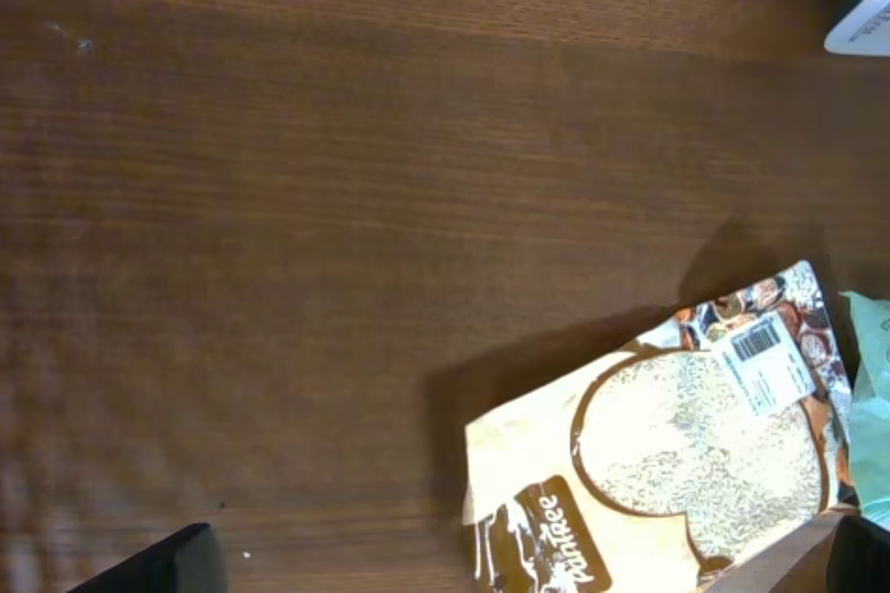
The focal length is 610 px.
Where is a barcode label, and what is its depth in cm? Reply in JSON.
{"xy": [751, 343], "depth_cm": 33.3}
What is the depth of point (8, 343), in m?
0.291
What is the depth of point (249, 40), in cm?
30.0
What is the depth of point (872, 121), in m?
0.353
